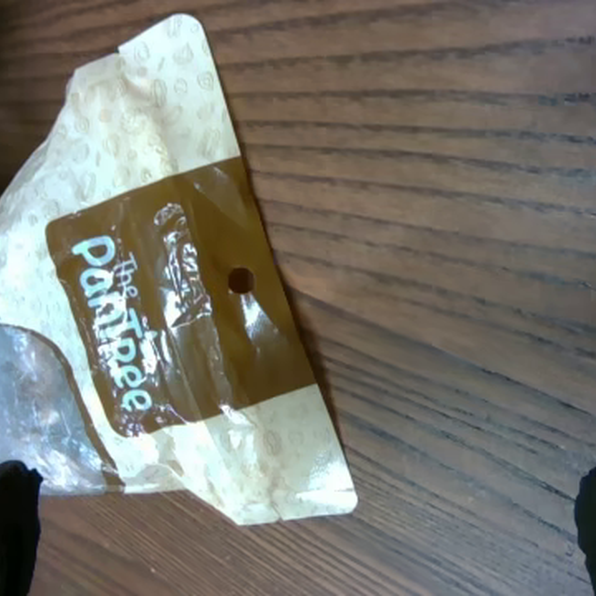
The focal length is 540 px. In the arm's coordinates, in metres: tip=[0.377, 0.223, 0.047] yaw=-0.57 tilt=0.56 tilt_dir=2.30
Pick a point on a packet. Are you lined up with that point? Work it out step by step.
Packet: pixel (121, 265)
Going straight down, the gripper lands at: (430, 379)
Offset right in the image ≈ -0.087 m
Offset up in the image ≈ 0.024 m
Image right, in the arm's axes = (cos(yaw), sin(yaw)) = (cos(-0.57), sin(-0.57)) = (0.842, -0.540)
Image up, in the arm's axes = (-sin(yaw), cos(yaw)) = (0.540, 0.842)
Move = offset right × image right + offset up × image up = -0.087 × (0.842, -0.540) + 0.024 × (0.540, 0.842) = (-0.060, 0.067) m
New position = tip + move = (0.377, 0.223) + (-0.060, 0.067) = (0.317, 0.290) m
Distance to move = √((-0.060)² + 0.067²) = 0.090 m
Lined up (within 0.02 m)? 0.090 ≥ 0.02, so no
